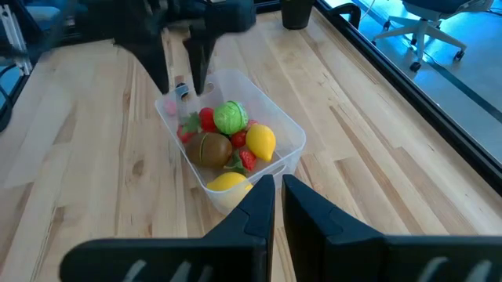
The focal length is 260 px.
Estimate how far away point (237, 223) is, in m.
0.065
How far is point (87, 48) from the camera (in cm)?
63.1
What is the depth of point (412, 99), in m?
0.453
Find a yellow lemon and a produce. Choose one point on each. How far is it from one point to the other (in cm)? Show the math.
Yellow lemon: at (260, 137), depth ≈ 32.9 cm
Produce: at (208, 150), depth ≈ 35.2 cm
Offset across the image ≈ 7.4 cm
Depth offset = 35.2 − 32.9 = 2.3 cm
Straight-line distance = √(offset across the image² + depth offset²) = √(7.4² + 2.3²) = 7.7 cm
